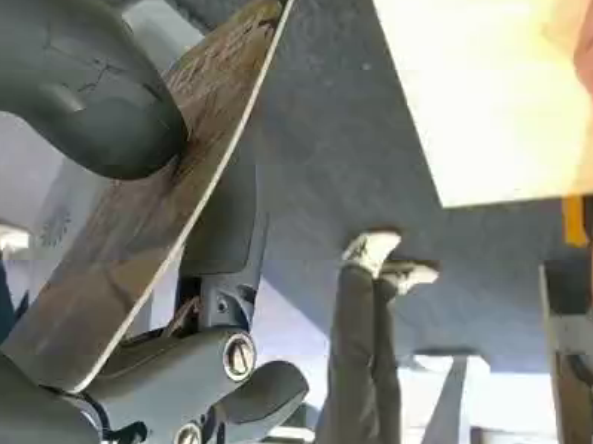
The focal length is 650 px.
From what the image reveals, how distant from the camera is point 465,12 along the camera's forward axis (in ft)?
1.153

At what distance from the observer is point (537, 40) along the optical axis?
369mm

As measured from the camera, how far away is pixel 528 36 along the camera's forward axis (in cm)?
36.6

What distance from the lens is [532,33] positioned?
365mm

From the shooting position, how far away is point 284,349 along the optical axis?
369.1 cm

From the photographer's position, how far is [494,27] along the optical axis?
36.0cm

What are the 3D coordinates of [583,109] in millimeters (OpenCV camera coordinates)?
(167, -67, 420)

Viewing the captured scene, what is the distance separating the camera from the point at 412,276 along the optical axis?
2502 millimetres

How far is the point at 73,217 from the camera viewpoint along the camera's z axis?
3.791 ft

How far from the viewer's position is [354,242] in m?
2.343
